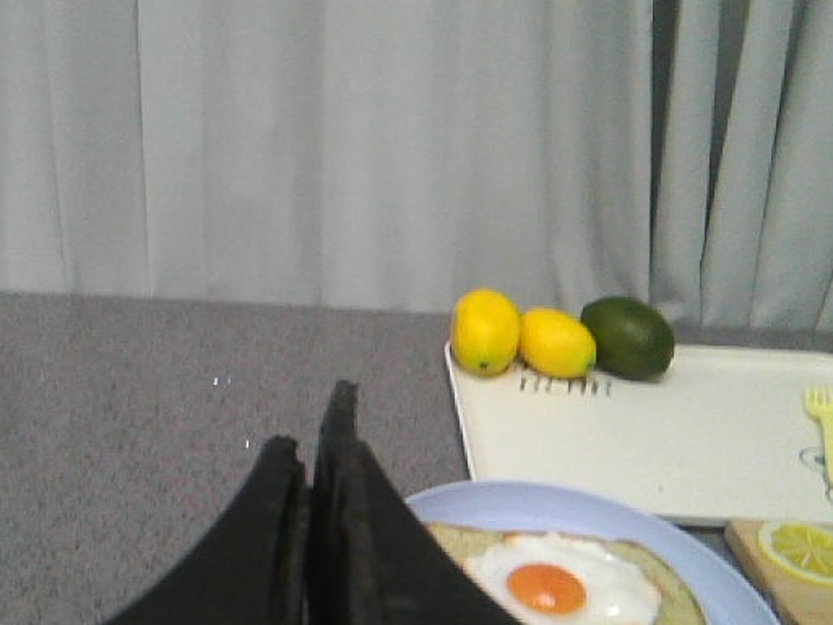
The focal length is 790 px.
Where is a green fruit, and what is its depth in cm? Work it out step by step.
Location: (632, 331)
Edges: (617, 298), (645, 379)
Size in the image = √((645 - 617)² + (379 - 298)²) = 86 px
Actual size ≈ 7.5 cm
Depth = focal length · actual size / size in the image = 790 · 7.5 / 86 = 68.9 cm
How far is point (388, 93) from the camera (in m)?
0.76
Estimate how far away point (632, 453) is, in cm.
60.7
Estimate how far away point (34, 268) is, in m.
0.85
